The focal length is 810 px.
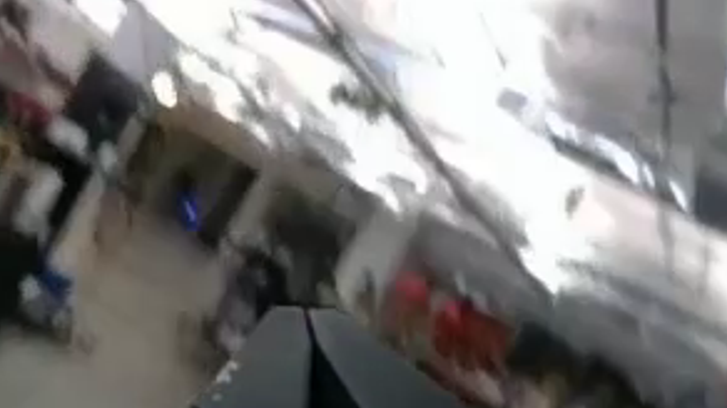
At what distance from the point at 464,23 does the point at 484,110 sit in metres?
0.798

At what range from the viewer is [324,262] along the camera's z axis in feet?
16.748

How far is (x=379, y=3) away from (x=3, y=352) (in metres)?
2.811

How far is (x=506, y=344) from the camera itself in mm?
5069

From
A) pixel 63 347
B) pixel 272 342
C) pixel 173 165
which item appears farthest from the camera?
pixel 173 165

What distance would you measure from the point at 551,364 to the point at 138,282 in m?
2.552

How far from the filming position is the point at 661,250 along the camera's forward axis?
5.178m

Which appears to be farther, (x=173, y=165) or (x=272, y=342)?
(x=173, y=165)

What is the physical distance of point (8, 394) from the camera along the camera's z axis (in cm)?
324.6

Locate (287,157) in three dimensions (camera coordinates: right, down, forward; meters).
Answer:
(-0.487, -0.288, 5.058)

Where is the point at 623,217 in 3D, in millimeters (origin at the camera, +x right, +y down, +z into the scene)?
(1563, 86, 5214)

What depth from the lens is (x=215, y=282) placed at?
5.016 m

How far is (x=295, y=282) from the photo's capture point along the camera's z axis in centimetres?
508.5

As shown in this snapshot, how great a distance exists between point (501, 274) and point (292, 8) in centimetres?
207.5

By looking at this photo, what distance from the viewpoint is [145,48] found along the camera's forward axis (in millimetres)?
4628

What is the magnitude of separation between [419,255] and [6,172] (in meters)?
2.535

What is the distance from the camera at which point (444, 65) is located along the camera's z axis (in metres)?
5.074

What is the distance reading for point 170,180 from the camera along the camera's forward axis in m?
4.839

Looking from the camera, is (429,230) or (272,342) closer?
(272,342)

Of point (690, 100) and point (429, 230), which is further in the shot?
point (429, 230)

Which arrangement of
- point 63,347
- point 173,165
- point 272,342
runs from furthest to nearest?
point 173,165 → point 63,347 → point 272,342

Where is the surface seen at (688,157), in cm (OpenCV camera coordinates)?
(175.5, -25.1, 472.3)

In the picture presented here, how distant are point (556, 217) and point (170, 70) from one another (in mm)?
2526
